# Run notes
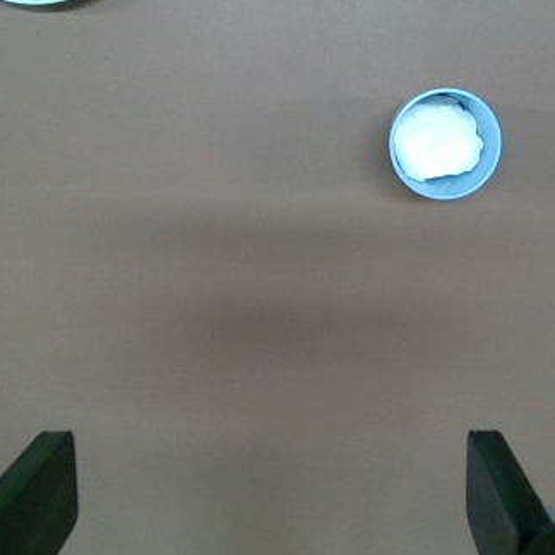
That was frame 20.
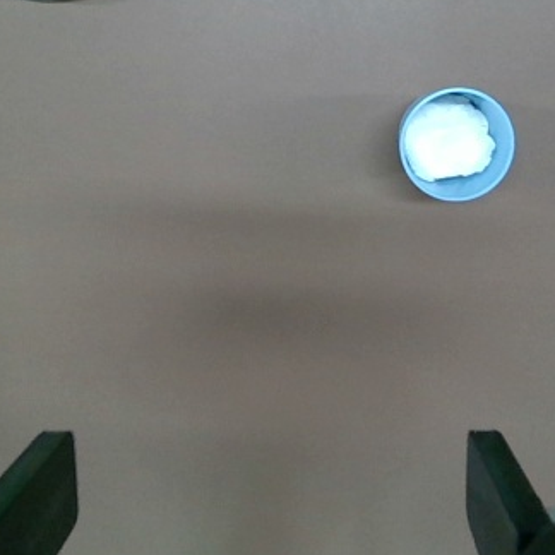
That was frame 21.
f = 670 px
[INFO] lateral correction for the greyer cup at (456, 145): right: 5 in
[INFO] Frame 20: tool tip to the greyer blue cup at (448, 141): 16 in
